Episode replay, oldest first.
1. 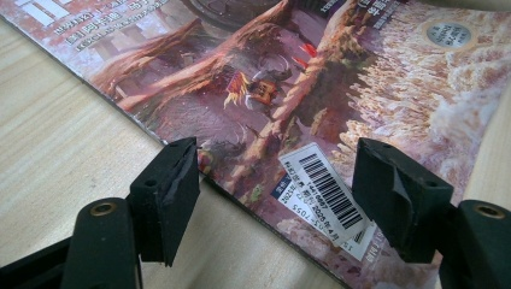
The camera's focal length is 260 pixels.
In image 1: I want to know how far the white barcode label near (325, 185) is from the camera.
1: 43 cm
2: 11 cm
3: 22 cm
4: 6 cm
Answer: 2: 11 cm
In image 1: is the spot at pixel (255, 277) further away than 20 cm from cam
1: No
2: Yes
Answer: 1: No
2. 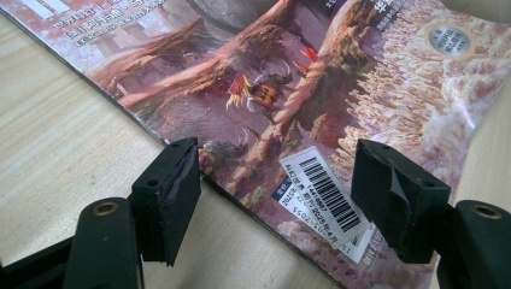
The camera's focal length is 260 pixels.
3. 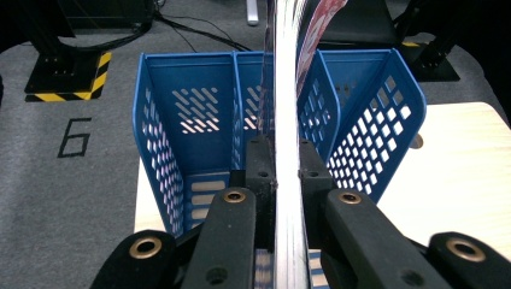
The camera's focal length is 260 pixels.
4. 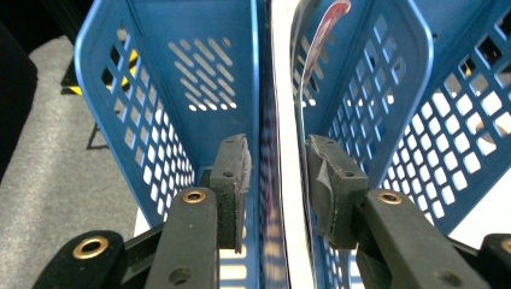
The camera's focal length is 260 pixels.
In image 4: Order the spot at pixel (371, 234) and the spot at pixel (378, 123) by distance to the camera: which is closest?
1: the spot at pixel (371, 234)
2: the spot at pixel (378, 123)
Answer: 1: the spot at pixel (371, 234)
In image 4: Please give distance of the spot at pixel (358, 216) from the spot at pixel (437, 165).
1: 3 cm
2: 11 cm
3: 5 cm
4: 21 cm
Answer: 4: 21 cm
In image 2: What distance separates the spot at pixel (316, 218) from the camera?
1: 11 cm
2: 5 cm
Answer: 1: 11 cm
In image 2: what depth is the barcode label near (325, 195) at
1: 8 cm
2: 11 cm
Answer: 2: 11 cm
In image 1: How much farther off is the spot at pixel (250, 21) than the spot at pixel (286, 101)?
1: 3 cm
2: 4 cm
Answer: 1: 3 cm
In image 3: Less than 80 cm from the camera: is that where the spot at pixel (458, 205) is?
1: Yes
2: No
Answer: 1: Yes
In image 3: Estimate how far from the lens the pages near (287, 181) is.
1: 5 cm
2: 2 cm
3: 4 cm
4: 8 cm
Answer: 4: 8 cm
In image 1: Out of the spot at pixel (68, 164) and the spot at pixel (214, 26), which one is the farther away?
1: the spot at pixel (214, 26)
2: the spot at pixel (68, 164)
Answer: 1: the spot at pixel (214, 26)
